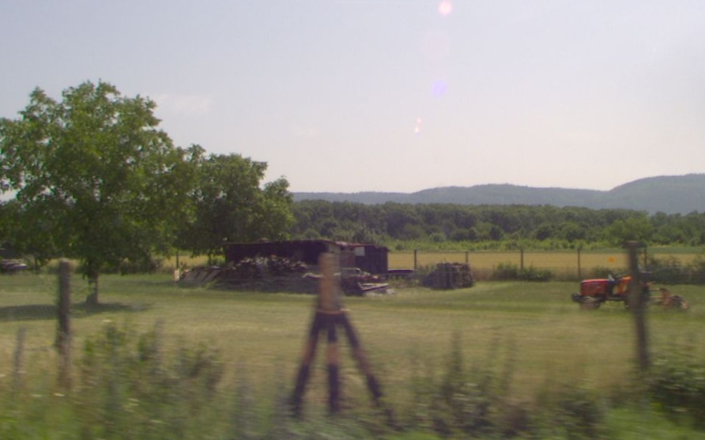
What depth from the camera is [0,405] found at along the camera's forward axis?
267 inches

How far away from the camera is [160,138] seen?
3034cm

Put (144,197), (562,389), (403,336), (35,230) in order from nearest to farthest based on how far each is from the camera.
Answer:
(562,389), (403,336), (35,230), (144,197)

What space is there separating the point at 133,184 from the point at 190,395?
76.8 feet

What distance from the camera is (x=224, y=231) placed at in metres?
48.8

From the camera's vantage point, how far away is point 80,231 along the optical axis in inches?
1186

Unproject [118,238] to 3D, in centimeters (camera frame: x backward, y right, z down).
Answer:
(-3029, -904, 74)

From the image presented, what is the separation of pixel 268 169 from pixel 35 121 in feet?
74.5

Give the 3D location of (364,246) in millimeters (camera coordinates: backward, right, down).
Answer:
(-41279, 671, 1394)

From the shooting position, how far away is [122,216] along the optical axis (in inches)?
1195

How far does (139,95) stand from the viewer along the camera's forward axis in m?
30.5

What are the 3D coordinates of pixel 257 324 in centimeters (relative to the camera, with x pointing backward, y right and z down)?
(-2325, -285, 302)

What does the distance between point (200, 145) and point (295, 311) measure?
9644mm

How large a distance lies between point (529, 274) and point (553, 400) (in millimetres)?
37674

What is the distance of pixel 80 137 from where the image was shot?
28.1m

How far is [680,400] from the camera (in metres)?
8.21

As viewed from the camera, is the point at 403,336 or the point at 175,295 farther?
the point at 175,295

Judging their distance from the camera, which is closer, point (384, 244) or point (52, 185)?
point (52, 185)

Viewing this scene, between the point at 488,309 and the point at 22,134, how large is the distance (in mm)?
19229

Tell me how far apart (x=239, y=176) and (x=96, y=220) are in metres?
19.4

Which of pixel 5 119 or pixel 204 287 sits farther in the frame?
pixel 204 287

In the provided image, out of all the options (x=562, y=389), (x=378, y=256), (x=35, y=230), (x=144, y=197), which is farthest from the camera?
(x=378, y=256)

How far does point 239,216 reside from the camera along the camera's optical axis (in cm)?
4783
